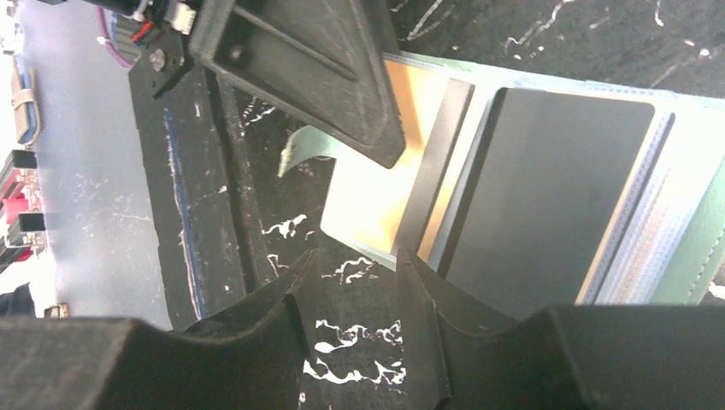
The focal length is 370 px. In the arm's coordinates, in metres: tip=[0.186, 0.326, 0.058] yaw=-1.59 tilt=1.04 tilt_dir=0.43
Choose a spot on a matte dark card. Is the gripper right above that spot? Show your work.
Matte dark card: at (547, 205)
Spot straight below the gripper: (413, 247)
Gap right in the picture ≈ 0.067 m
Gap up in the picture ≈ 0.019 m
Picture right, in the arm's axes = (cos(yaw), sin(yaw)) = (cos(-1.59), sin(-1.59)) = (-0.019, -1.000)
Picture up, in the arm's axes = (-sin(yaw), cos(yaw)) = (1.000, -0.019)
Move = gap right × picture right + gap up × picture up = 0.067 × (-0.019, -1.000) + 0.019 × (1.000, -0.019) = (0.018, -0.067) m
Target = tip + move = (0.186, 0.326) + (0.018, -0.067) = (0.204, 0.259) m
Distance to move = √(0.018² + (-0.067)²) = 0.069 m
Lined up (within 0.02 m)? 0.069 ≥ 0.02, so no
